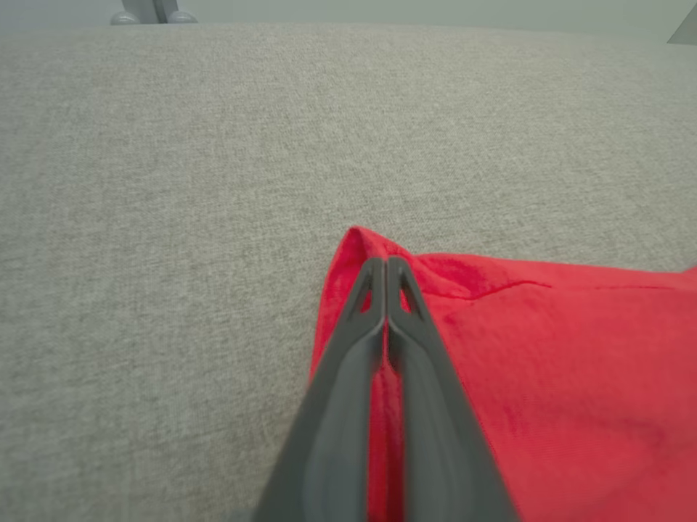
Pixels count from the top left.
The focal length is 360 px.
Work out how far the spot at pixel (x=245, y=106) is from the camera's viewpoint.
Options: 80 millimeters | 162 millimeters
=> 162 millimeters
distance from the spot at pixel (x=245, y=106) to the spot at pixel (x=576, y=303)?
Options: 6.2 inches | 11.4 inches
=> 6.2 inches
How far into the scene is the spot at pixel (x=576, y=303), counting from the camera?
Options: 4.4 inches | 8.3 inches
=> 4.4 inches
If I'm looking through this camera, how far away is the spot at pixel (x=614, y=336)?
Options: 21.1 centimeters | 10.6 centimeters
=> 10.6 centimeters
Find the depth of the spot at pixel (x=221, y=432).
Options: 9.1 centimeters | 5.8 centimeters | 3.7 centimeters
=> 9.1 centimeters
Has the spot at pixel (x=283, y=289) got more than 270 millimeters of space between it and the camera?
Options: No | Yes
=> No
